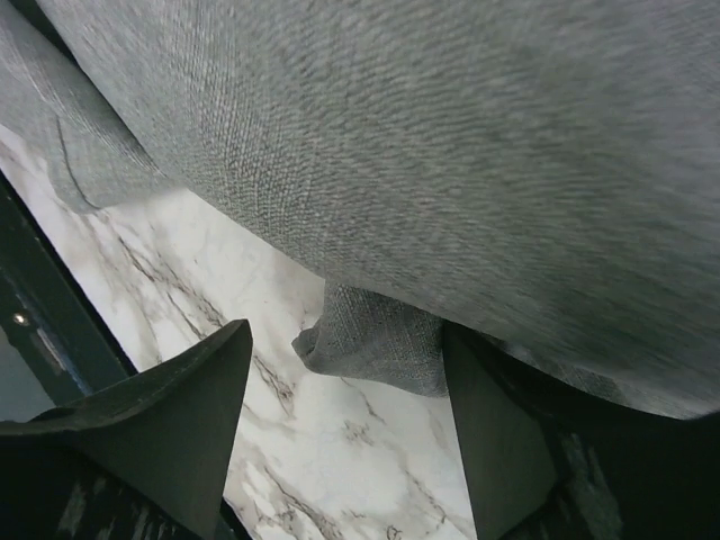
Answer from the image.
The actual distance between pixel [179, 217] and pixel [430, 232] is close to 0.156 m.
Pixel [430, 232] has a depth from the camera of 0.086 m.
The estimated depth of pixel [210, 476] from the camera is 0.106 m.
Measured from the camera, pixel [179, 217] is 0.206 m away.
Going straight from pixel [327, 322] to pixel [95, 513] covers 0.087 m.
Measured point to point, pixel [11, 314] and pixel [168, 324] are 0.181 m apart.
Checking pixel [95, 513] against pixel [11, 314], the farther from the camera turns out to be pixel [11, 314].
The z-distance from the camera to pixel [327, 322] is 0.144 m.
